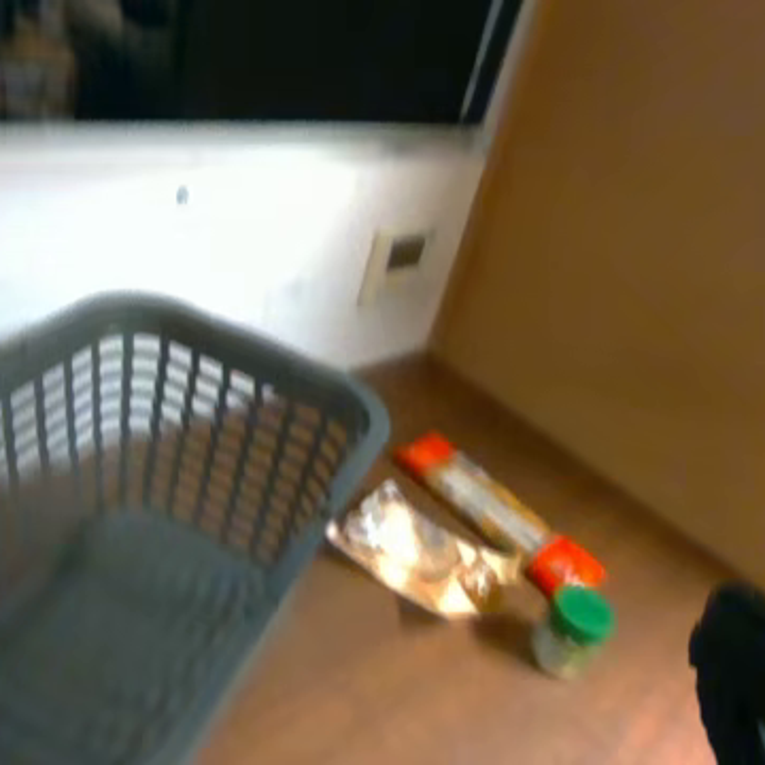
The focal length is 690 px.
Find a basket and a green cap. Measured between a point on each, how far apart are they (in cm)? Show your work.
Basket: at (94, 491), depth ~ 75.6 cm
Green cap: at (581, 608), depth ~ 73.3 cm
Difference in the image plane ~ 54.1 cm
Depth difference = 75.6 - 73.3 = 2.3 cm
Straight-line distance = sqrt(difference in the image plane**2 + depth difference**2) = sqrt(54.1**2 + 2.3**2) = 54.1 cm
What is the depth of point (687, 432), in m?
0.993
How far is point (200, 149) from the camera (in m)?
0.741
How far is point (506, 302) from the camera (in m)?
1.166
